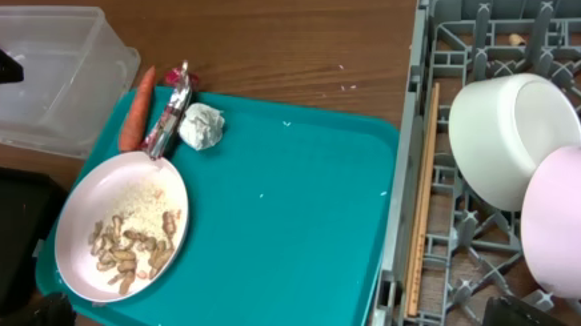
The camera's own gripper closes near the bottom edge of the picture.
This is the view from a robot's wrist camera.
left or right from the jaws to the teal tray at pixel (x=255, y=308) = Left
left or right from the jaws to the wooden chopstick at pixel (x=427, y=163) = Right
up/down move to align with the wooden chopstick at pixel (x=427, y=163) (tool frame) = 11.3 cm down
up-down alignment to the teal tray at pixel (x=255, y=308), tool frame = 25.4 cm down
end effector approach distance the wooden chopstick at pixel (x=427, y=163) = 32.3 cm
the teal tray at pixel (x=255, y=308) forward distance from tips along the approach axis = 27.0 cm
